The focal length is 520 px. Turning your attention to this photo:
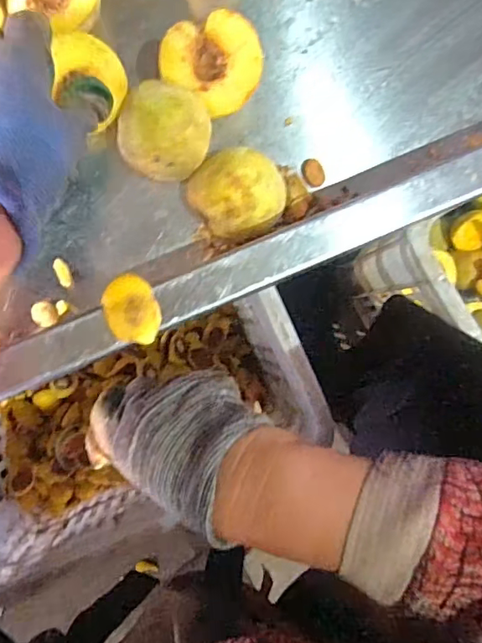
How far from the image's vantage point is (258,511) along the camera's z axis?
27.2 centimetres

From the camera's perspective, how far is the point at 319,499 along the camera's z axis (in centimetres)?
27.1

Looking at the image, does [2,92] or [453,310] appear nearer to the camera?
[2,92]

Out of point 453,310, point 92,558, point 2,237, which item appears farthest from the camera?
point 453,310

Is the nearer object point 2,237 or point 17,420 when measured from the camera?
point 2,237

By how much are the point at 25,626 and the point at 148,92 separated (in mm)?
412

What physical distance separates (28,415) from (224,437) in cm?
40.5

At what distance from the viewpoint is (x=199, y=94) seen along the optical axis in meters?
0.325

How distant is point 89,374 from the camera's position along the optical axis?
2.029ft

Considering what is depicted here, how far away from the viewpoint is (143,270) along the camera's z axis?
0.343 metres

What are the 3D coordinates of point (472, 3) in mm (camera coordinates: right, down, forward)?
(163, -226, 373)

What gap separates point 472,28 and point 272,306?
25.8 cm

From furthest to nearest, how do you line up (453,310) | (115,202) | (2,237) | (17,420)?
(17,420) → (453,310) → (115,202) → (2,237)

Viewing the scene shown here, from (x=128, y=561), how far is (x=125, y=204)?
0.311m

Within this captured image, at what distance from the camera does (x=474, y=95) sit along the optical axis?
372 mm

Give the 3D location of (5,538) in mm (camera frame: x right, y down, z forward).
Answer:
(-241, 220, 527)

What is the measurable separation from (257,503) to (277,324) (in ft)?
0.746

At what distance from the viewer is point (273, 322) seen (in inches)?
18.85

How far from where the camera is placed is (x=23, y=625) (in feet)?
1.367

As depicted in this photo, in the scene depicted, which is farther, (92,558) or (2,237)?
(92,558)

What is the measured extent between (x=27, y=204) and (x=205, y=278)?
4.10 inches

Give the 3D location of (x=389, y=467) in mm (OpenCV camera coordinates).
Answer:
(75, 74, 283)

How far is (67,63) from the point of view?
0.307m
